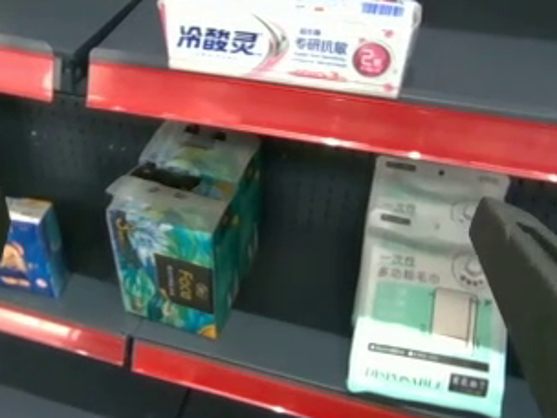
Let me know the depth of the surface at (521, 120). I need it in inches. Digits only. 18
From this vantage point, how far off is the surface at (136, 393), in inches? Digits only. 42
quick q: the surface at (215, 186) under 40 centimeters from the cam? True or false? False
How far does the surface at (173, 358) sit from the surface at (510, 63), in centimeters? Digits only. 49
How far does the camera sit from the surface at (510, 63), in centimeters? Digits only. 53
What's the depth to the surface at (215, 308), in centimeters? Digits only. 73
